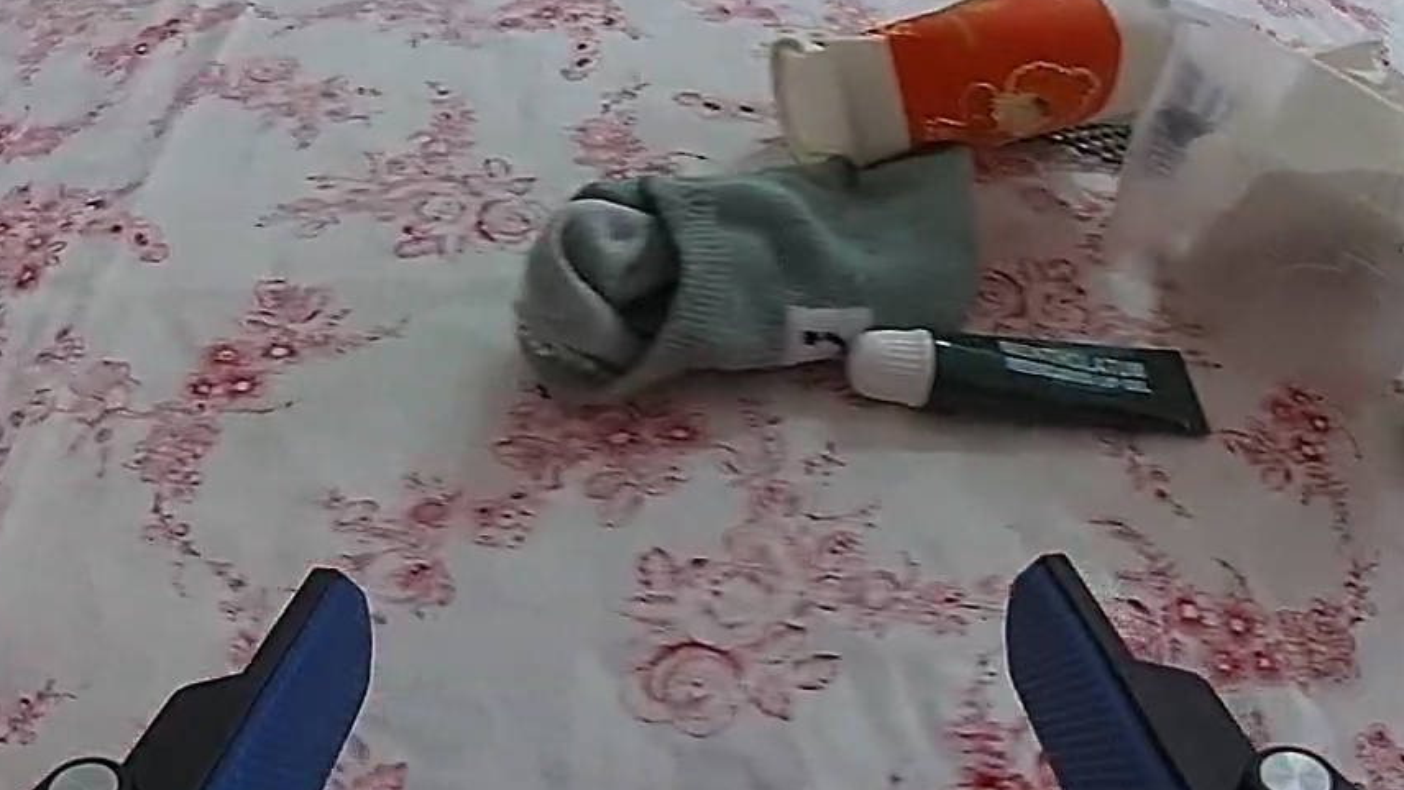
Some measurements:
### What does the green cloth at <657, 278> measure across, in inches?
I'd say 1.5 inches.

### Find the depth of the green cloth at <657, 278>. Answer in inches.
Depth: 7.4 inches.

